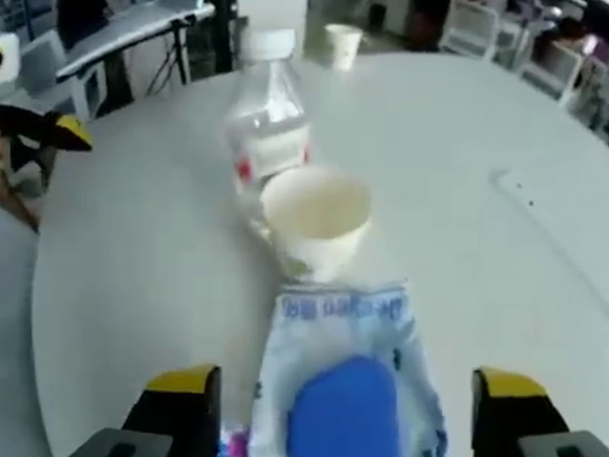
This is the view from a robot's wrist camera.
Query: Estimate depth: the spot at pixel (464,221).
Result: 29.2 cm
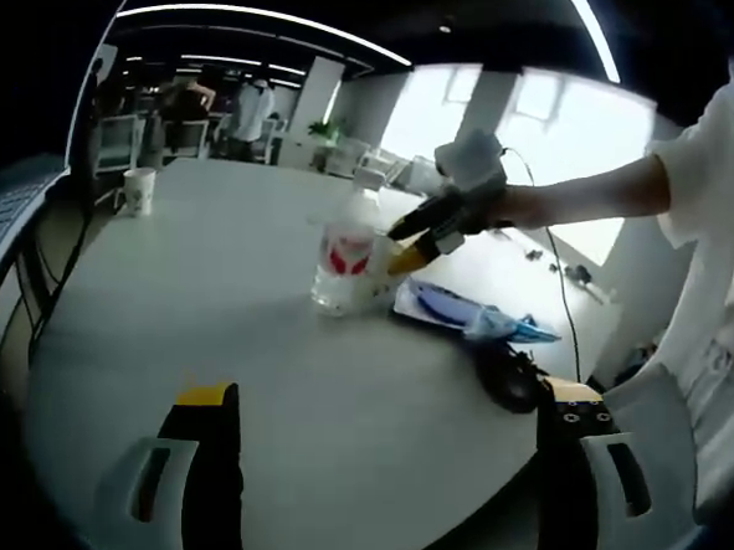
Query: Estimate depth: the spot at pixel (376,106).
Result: 451.3 cm
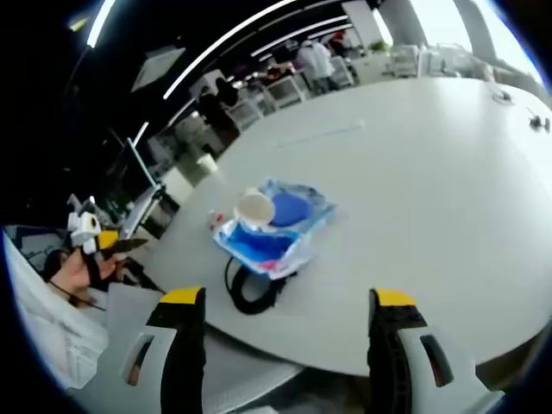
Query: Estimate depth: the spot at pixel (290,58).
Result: 251.4 cm
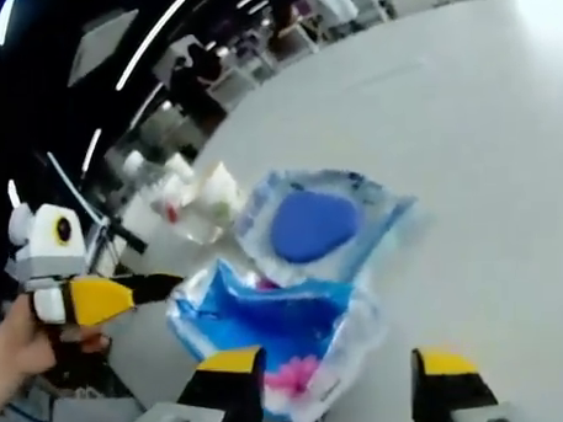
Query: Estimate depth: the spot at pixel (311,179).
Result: 29.5 cm
